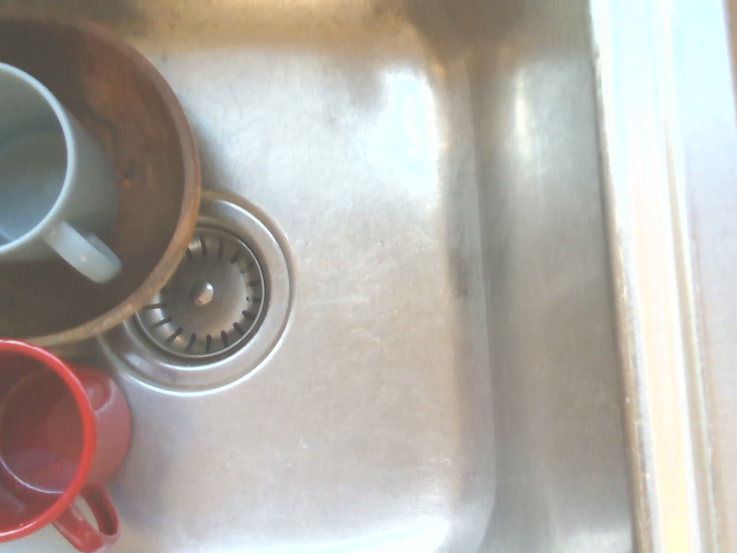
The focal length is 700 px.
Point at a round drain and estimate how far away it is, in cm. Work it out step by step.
Position in the image: (205, 313)
Opposite edges: (174, 354), (249, 248)
Span in pixels = √((249 − 174)² + (354 − 248)²) = 130 px
Physical span ≈ 7.2 cm
Depth = focal length × physical span / span in pixels = 700 × 7.2 / 130 = 38.8 cm
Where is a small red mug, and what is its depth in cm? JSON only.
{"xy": [65, 417], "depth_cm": 35.1}
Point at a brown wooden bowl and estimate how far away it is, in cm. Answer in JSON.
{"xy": [104, 81], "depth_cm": 37.9}
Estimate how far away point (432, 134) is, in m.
0.395
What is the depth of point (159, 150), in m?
0.381
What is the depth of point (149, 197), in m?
0.388
